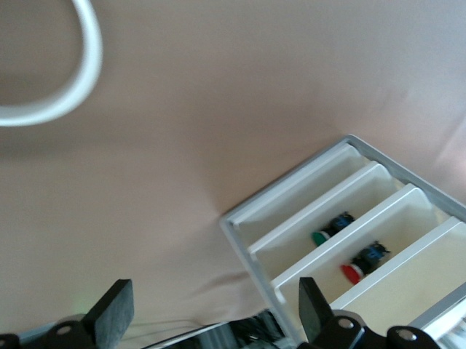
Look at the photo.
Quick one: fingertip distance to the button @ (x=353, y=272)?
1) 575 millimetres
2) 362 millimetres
2)
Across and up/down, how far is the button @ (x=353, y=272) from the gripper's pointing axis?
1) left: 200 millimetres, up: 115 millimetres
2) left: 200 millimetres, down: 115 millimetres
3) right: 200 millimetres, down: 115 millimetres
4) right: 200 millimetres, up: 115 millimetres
3)
